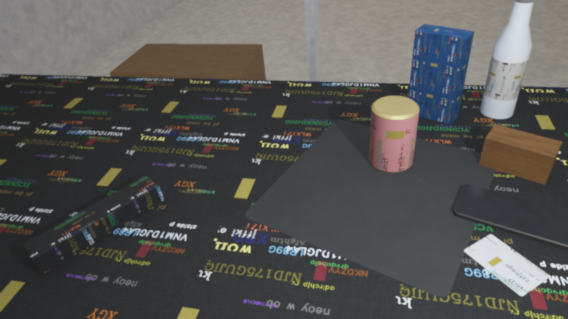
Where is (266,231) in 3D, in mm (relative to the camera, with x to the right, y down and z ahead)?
(-26, 107, 614)

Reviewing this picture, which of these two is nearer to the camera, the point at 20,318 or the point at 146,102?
the point at 20,318

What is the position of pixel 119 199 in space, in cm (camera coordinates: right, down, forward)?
(-25.6, 6.3, 65.0)

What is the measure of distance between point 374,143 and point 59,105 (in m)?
0.772

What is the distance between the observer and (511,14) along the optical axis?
718 mm

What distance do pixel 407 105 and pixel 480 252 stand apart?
0.243m

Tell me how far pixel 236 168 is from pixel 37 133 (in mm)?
485

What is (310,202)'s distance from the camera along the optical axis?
658 millimetres

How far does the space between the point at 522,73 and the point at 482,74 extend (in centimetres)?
202.8

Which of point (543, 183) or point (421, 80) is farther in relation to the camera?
point (421, 80)

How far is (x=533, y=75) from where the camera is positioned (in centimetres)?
252.4

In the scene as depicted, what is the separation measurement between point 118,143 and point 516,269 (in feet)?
2.386

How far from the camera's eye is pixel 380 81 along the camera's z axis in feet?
8.568

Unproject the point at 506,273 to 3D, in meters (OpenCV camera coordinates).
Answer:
(0.278, 0.143, 0.522)

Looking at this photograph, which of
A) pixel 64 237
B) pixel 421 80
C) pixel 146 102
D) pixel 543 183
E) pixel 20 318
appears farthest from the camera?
pixel 146 102

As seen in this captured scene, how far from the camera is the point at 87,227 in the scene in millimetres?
606

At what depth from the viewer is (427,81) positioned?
0.788 meters

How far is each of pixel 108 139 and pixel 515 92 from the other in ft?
2.624

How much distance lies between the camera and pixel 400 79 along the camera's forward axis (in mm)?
2617

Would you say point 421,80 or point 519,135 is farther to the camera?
point 421,80

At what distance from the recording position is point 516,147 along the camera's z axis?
0.646 meters

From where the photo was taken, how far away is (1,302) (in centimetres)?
55.0

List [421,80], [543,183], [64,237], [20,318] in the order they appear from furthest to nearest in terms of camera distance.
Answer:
[421,80], [543,183], [64,237], [20,318]
